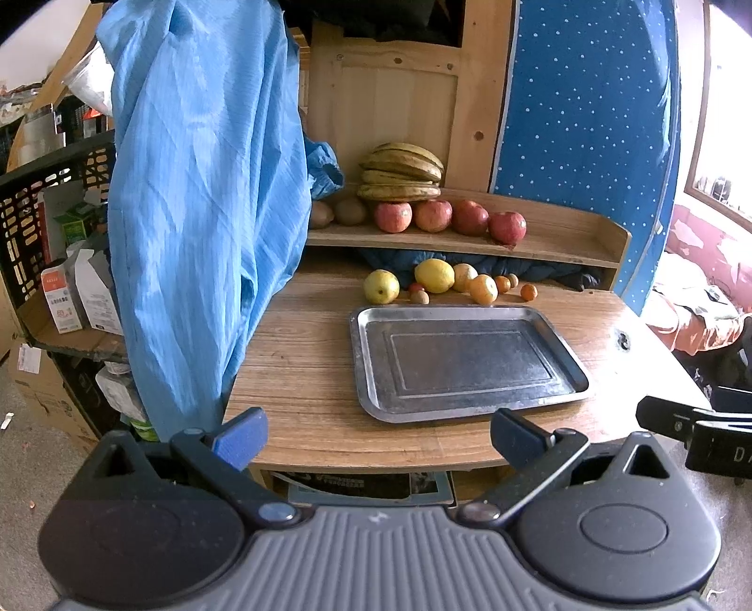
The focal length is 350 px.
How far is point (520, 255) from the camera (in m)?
0.58
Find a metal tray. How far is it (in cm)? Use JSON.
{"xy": [447, 361], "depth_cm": 42.4}
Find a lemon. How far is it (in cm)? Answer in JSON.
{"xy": [434, 274], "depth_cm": 52.9}
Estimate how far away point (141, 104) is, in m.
0.21
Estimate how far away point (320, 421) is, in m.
0.33
